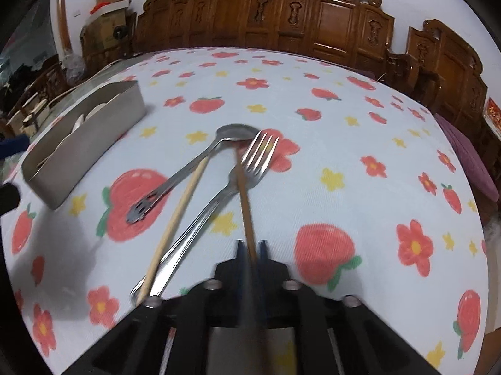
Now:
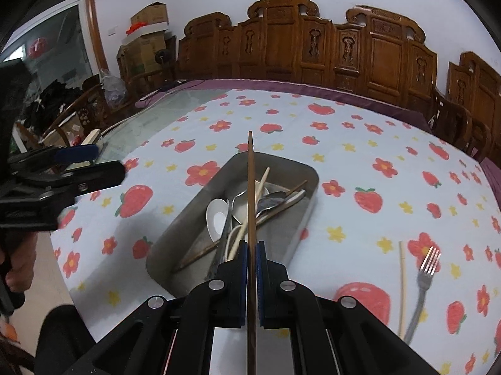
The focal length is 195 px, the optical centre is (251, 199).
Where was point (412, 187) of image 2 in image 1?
[282, 96]
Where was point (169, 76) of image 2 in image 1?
[127, 50]
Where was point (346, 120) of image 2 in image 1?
[243, 59]
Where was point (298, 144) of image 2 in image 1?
[173, 79]
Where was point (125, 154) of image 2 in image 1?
[59, 115]
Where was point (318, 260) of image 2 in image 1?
[120, 153]
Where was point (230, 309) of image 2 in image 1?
on the gripper
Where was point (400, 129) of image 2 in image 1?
[311, 64]
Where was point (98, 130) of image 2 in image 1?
[45, 100]
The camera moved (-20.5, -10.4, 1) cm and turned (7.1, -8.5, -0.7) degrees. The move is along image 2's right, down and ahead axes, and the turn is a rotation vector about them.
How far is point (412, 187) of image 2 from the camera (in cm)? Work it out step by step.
Same point in image 1: (282, 96)
Lens distortion: too large to triangulate
Estimated depth ~ 26.5 cm
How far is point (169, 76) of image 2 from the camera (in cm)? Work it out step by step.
Same point in image 1: (127, 50)
Lens distortion: too large to triangulate
Estimated depth ~ 147.5 cm
